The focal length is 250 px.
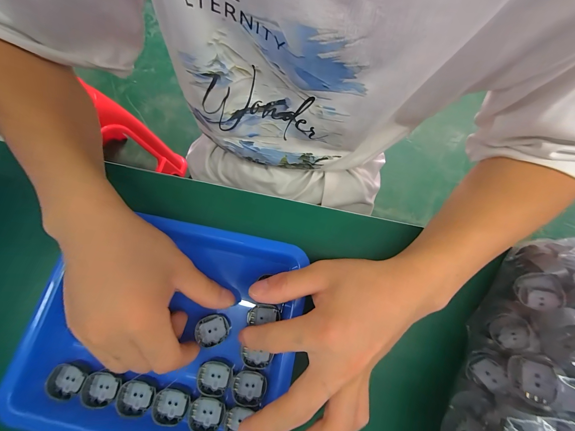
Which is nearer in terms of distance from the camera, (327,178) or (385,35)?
(385,35)

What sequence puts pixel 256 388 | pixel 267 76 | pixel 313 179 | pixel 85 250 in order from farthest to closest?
pixel 313 179 > pixel 267 76 > pixel 256 388 > pixel 85 250

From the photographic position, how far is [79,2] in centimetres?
20.2

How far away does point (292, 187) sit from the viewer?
37.0 cm

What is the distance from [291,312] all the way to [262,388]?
2.64 inches

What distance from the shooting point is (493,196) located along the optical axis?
225mm

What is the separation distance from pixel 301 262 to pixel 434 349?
0.512ft

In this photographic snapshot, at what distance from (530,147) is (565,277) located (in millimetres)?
110

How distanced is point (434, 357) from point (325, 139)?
247 mm

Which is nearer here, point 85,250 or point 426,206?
point 85,250

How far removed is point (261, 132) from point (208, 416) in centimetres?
28.5

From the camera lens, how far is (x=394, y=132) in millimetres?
288

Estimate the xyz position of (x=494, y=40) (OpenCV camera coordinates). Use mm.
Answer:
(138, -116, 166)

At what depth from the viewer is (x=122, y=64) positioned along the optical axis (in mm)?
270

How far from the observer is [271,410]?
16.6 cm

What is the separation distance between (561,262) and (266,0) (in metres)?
0.305

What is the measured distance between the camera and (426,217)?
0.978 meters

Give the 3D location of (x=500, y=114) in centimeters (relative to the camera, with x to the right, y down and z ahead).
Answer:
(18.7, -8.9, 22.0)

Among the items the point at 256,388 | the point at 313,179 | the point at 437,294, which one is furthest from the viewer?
the point at 313,179

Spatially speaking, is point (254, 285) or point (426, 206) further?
point (426, 206)

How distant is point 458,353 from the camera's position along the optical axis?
8.68 inches

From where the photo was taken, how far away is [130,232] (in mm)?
172

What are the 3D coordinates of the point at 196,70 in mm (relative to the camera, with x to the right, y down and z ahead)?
(-81, -129, 221)
